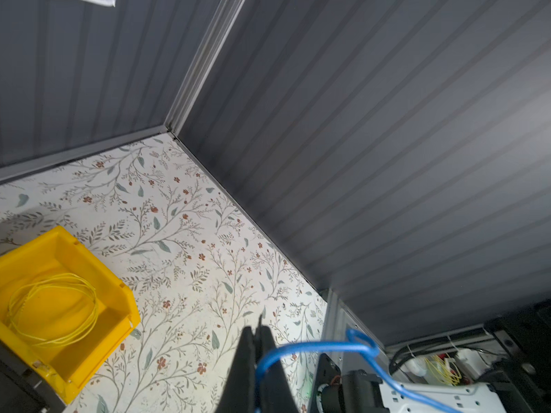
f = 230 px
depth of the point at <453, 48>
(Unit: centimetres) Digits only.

46.5

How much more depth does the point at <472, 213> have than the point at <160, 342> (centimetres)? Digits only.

18.2

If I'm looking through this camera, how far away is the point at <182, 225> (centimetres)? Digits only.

54.0

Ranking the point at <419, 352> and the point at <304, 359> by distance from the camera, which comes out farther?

point at <419, 352>

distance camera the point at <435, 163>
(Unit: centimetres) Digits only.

55.3

